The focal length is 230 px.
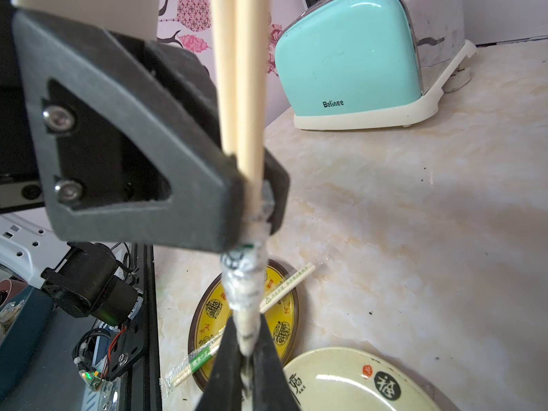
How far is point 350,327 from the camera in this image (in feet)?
0.777

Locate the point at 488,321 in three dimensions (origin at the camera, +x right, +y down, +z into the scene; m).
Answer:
(0.162, 0.083, 0.200)

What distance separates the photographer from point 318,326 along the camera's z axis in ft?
0.820

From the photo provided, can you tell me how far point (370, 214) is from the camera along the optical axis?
12.33 inches

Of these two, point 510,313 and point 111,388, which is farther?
point 111,388

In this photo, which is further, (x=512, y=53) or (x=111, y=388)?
(x=512, y=53)

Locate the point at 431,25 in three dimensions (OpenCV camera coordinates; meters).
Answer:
(0.206, -0.222, 0.325)

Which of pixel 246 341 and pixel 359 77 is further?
pixel 359 77

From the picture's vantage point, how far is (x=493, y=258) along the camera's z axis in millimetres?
226

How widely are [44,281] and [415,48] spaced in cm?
56.3

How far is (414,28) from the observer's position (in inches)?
11.99

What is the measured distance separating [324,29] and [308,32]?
31 millimetres

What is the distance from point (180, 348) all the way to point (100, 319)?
0.147 m

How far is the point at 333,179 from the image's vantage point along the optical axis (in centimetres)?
39.0

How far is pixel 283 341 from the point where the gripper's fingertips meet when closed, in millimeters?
177

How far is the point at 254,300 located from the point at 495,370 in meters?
0.212

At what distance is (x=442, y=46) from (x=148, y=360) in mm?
590

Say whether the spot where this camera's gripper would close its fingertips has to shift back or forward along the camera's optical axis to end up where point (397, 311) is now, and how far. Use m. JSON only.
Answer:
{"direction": "forward", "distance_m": 0.133}

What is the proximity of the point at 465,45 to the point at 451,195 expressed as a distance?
0.837 ft

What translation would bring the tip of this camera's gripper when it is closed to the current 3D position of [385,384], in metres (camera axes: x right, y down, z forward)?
(0.094, 0.079, 0.095)

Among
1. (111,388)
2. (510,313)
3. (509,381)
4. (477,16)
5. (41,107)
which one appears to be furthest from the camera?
(477,16)

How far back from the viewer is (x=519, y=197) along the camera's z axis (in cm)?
25.0

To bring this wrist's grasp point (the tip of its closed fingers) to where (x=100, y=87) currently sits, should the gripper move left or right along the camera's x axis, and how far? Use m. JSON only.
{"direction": "left", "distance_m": 0.029}

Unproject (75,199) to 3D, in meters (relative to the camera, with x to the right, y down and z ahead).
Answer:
(-0.065, -0.002, 0.068)

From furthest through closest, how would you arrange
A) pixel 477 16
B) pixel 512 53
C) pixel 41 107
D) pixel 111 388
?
pixel 477 16, pixel 512 53, pixel 111 388, pixel 41 107

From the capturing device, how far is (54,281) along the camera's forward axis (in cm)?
27.6

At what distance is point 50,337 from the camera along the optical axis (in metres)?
0.464
